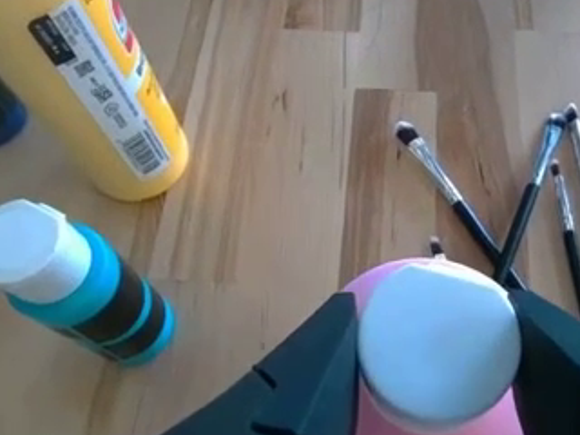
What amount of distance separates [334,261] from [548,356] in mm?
196

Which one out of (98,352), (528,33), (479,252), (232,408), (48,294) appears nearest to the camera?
(232,408)

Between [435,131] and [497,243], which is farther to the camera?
[435,131]

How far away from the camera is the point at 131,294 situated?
227 millimetres

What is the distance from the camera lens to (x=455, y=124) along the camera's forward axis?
0.297m

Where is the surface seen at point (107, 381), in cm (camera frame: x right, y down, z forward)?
(-7.6, 7.0, 26.5)

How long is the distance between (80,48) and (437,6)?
20.9 cm

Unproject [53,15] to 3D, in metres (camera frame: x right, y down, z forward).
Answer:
(-0.073, -0.063, 0.196)

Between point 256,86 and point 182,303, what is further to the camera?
point 256,86

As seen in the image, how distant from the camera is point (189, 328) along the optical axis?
27.0 centimetres

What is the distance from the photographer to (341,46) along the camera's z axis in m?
0.329

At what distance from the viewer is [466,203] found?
27.1 centimetres

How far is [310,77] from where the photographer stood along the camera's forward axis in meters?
0.322

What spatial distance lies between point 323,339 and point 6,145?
289mm

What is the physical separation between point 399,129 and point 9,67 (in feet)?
0.561

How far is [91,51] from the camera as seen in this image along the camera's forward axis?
0.214 m

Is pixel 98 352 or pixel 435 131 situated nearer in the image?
pixel 98 352

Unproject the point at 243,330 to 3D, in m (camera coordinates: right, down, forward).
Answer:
(-0.019, 0.050, 0.266)

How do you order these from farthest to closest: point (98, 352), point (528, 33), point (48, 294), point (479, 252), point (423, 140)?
point (528, 33)
point (423, 140)
point (479, 252)
point (98, 352)
point (48, 294)

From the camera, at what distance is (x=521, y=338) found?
8.9 cm

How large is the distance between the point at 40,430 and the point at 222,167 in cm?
13.9

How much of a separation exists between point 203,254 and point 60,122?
0.275ft

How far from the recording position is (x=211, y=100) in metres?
0.323
